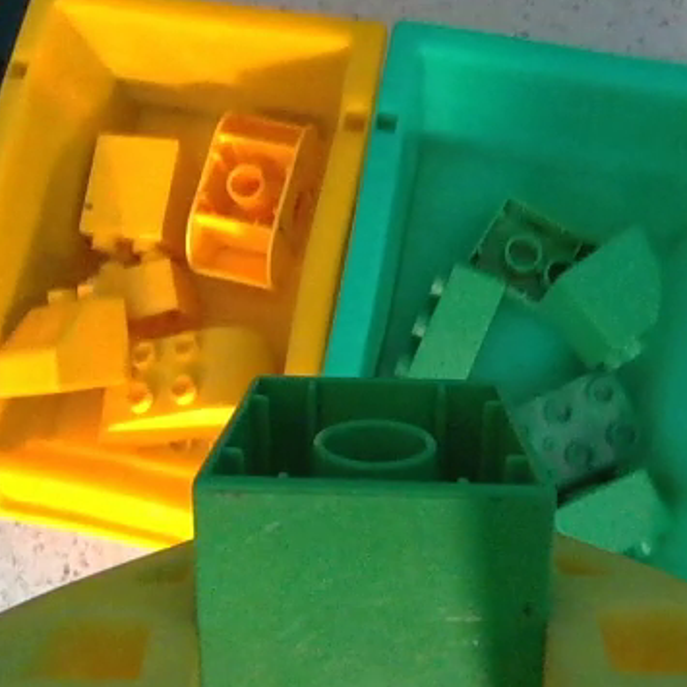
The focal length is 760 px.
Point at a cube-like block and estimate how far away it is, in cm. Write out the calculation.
Location: (70, 343)
Edges: (1, 347), (126, 336)
Size in the image = √((126 − 1)² + (347 − 336)²) = 125 px
Real size ≈ 4.0 cm
Depth = focal length × real size ÷ size in the image = 760 × 4.0 ÷ 125 = 24.3 cm
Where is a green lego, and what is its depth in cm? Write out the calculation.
Location: (376, 531)
Edges: (196, 563), (548, 563)
Size in the image = 548 − 196 = 352 px
Real size ≈ 3.0 cm
Depth = focal length × real size ÷ size in the image = 760 × 3.0 ÷ 352 = 6.5 cm
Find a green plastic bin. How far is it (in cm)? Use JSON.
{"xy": [616, 144], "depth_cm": 25.7}
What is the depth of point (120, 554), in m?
0.288
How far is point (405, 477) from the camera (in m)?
0.077
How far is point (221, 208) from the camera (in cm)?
27.0
